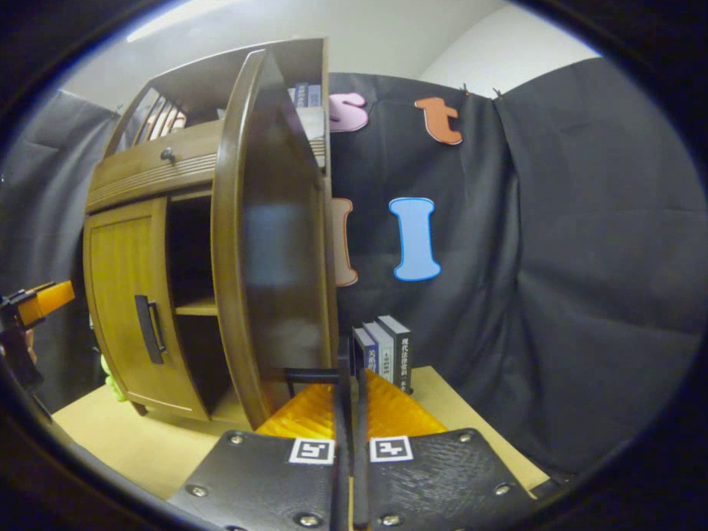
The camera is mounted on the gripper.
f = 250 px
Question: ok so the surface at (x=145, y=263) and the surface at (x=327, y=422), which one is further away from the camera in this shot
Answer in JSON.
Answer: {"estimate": "surface at (x=145, y=263)"}

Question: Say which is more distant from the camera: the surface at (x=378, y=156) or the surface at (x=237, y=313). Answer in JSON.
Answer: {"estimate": "surface at (x=378, y=156)"}

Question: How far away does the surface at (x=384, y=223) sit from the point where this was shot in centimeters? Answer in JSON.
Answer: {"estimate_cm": 78.4}

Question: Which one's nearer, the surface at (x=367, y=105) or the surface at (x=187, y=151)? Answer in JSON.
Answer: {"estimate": "surface at (x=187, y=151)"}

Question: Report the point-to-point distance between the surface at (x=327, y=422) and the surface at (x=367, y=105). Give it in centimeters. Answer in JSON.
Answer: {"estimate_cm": 98.9}

